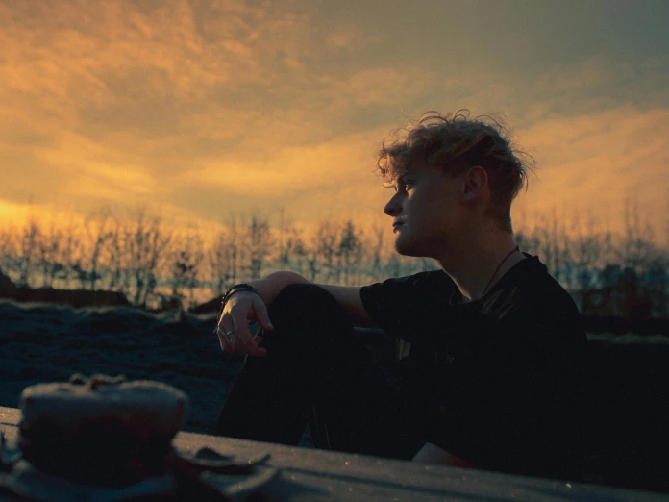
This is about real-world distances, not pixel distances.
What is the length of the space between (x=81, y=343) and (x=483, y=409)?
14.8ft

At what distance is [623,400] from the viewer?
2.75m

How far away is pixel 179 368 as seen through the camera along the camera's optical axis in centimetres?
459

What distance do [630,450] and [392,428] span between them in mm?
1584

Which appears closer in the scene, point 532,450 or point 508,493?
point 508,493

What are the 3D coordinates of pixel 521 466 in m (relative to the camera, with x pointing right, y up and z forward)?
(0.37, -0.42, 1.18)

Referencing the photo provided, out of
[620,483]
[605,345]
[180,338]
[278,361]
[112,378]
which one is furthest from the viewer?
[180,338]

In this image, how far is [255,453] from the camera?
30.9 inches

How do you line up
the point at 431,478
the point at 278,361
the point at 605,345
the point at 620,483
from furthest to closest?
the point at 605,345 → the point at 620,483 → the point at 278,361 → the point at 431,478

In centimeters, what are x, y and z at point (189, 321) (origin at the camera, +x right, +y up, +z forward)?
(-128, -62, 521)

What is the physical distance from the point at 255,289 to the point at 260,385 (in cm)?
31

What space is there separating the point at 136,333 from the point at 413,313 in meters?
3.92

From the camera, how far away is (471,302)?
151 centimetres

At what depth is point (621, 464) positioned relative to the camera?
2551 millimetres

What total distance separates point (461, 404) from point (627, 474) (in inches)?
70.2

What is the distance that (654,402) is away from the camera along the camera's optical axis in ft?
9.06

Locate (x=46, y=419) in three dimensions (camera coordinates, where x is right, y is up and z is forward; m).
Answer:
(-0.24, -0.14, 0.49)

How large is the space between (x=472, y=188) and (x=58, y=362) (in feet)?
13.1

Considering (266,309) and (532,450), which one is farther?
(266,309)

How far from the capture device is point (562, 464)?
1.21 meters

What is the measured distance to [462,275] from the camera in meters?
1.69

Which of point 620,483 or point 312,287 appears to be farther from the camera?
point 620,483

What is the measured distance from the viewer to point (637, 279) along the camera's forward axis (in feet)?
25.2
